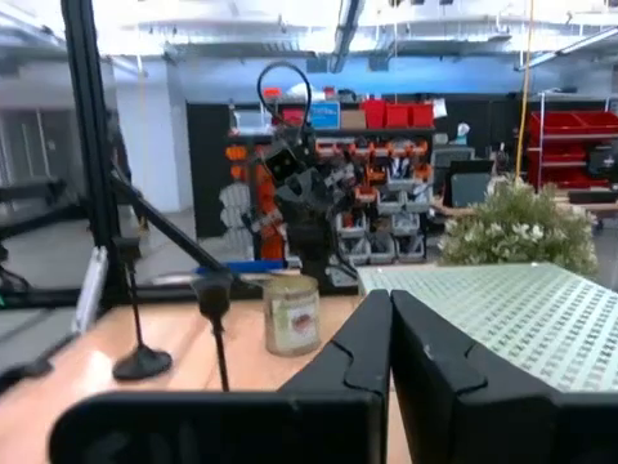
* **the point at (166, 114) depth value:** 4.869 m
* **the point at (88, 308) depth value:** 0.705 m
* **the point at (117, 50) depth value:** 4.723 m
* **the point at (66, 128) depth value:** 4.507 m
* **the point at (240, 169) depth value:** 2.875 m
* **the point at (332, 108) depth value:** 2.308 m
